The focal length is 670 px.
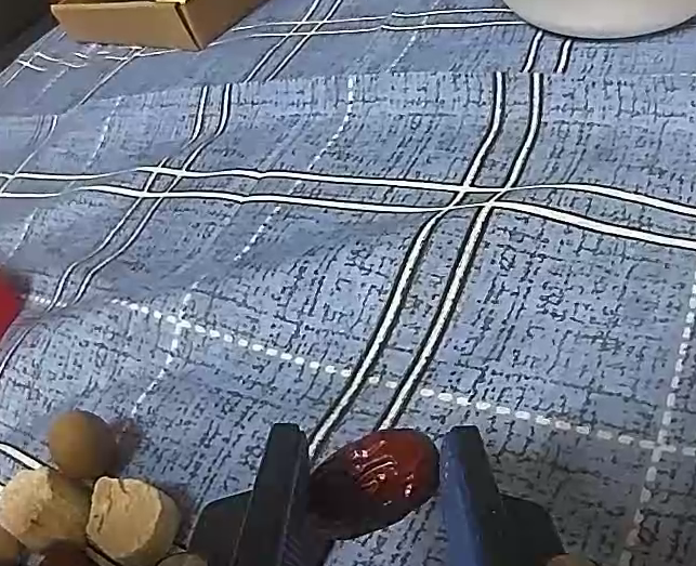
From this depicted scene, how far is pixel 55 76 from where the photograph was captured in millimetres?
487

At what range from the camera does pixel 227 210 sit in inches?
10.78

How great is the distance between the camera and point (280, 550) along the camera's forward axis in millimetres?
82

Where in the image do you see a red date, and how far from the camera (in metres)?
[376,470], 0.123 metres

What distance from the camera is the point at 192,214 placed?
27.9 cm

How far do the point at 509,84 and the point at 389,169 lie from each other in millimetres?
66

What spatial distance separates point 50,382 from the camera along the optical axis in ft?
0.76

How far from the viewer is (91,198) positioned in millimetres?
321

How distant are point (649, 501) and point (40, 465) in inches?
7.45

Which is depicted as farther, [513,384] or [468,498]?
[513,384]

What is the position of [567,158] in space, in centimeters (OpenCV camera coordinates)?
(8.0, -4.5, 23.0)

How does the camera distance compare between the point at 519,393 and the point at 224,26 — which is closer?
the point at 519,393

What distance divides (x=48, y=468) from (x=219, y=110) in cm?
20.4

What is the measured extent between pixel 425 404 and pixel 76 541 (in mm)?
113

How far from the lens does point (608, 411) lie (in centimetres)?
16.0

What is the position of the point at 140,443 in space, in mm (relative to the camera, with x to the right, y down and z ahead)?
(-68, 52, 205)

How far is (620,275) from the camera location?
18.8 cm

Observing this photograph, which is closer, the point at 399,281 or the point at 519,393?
the point at 519,393
